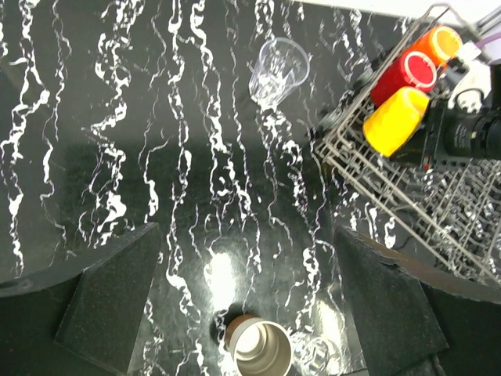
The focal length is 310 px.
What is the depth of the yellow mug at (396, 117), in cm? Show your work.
Real span ≈ 6.9 cm
Opposite edges: (383, 104), (412, 134)
Span in pixels = √((412 − 383)² + (134 − 104)²) = 42 px
Depth = focal length × real span / span in pixels = 310 × 6.9 / 42 = 50.9 cm
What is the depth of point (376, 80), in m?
0.566
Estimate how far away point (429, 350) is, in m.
0.075
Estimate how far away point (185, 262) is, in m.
0.454
